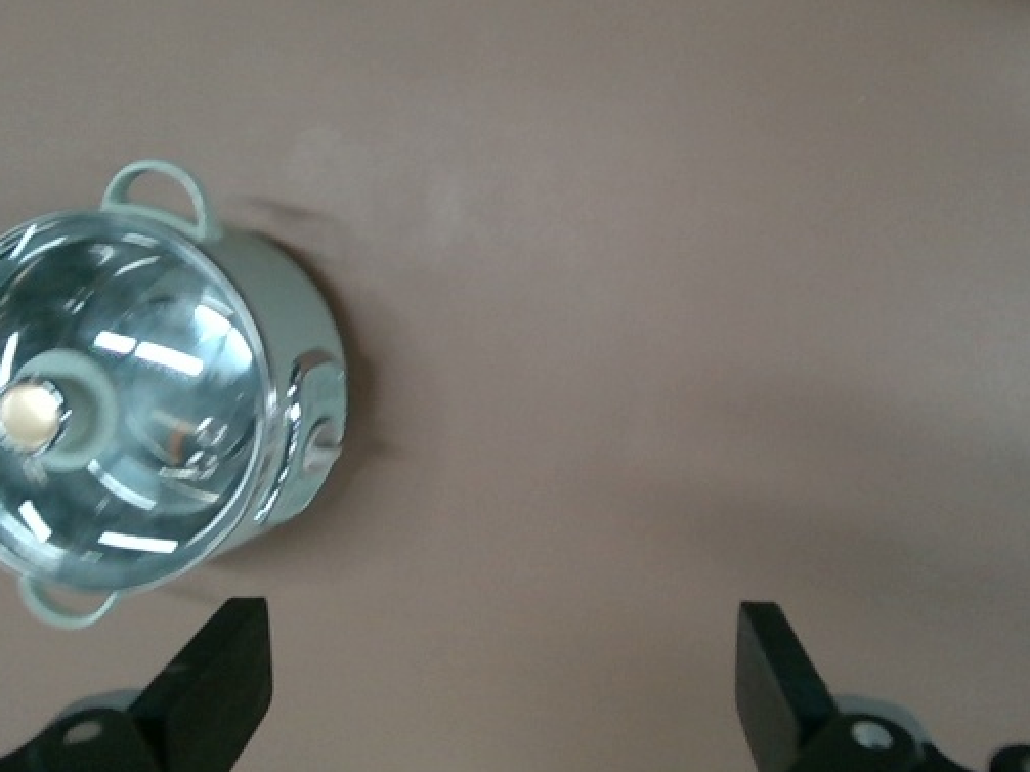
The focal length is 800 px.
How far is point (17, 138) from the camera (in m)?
0.634
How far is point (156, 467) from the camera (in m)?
0.580
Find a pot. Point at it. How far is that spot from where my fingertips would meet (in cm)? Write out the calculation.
Where the fingertips would meet: pixel (503, 644), depth ≈ 16.4 cm
Pot: pixel (175, 398), depth ≈ 58.2 cm
Forward = object depth - fingertip depth = 58.2 - 16.4 = 41.8 cm
Right of the fingertips ≈ -26.8 cm
Down from the fingertips ≈ -2.3 cm
Distance = √(forward² + right² + down²) = √(41.8² + (-26.8)² + (-2.3)²) = 49.7 cm
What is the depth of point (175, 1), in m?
0.616
